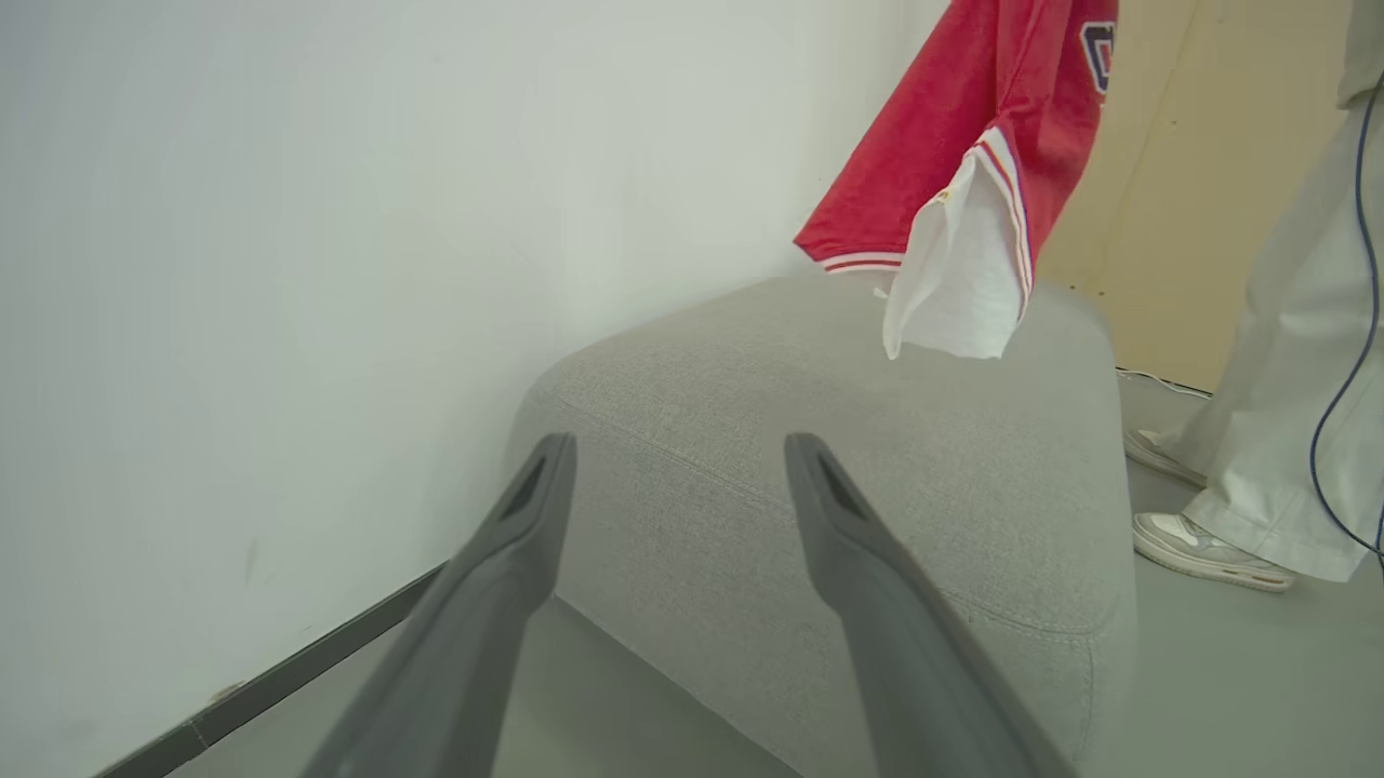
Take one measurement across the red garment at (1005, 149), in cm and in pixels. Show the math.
True span ≈ 12.4 cm
Edges: (889, 100), (1077, 180)
Span in pixels = √((1077 − 889)² + (180 − 100)²) = 204 px
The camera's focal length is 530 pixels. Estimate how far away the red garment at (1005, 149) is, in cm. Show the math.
Distance from the camera = focal length × true span ÷ span in pixels = 530 × 12.4 ÷ 204 = 32.2 cm
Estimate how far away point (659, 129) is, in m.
0.679
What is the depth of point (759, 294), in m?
0.716
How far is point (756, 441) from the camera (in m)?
0.419
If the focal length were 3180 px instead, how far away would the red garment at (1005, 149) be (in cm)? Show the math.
Distance from the camera = focal length × true span ÷ span in pixels = 3180 × 12.4 ÷ 204 = 193.3 cm
